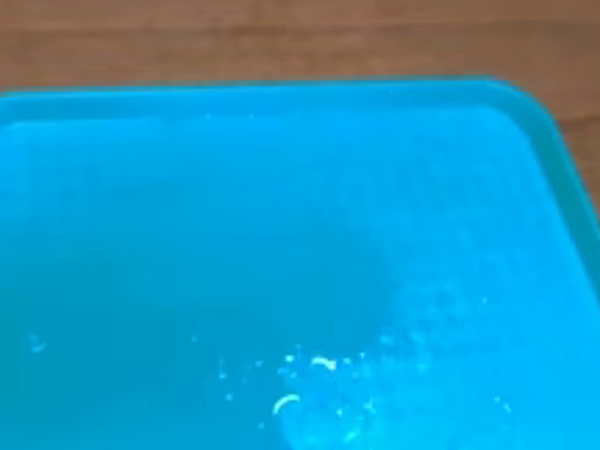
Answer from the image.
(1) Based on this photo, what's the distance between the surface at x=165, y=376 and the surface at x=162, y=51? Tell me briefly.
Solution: roughly 252 mm
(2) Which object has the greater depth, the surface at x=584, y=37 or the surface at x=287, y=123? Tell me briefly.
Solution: The surface at x=584, y=37 is deeper.
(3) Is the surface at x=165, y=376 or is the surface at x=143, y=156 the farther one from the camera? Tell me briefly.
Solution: The surface at x=143, y=156 sits farther back.
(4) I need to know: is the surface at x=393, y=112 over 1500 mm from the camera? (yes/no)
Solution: no
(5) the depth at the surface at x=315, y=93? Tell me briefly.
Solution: The surface at x=315, y=93 sits about 625 mm away.
